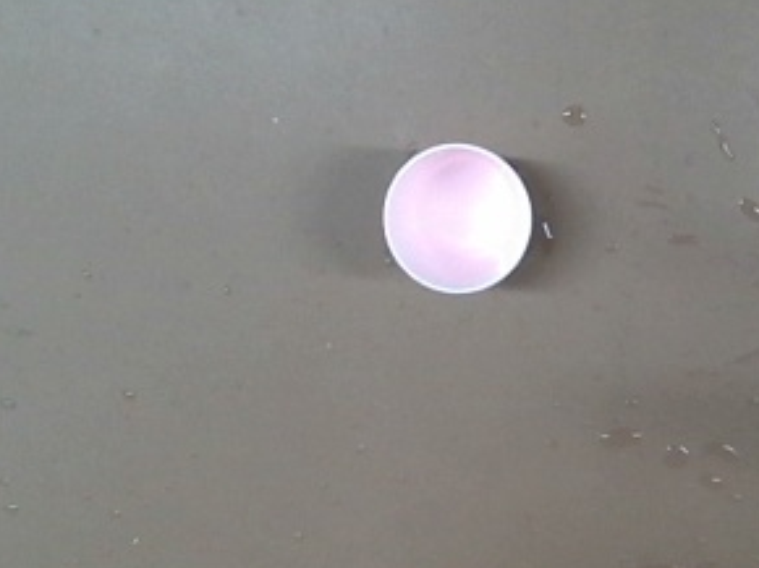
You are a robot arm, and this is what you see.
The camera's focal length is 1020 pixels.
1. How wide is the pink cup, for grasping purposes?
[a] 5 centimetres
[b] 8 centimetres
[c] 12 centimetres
b
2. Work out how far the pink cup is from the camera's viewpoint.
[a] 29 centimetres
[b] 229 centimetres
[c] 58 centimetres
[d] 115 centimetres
c
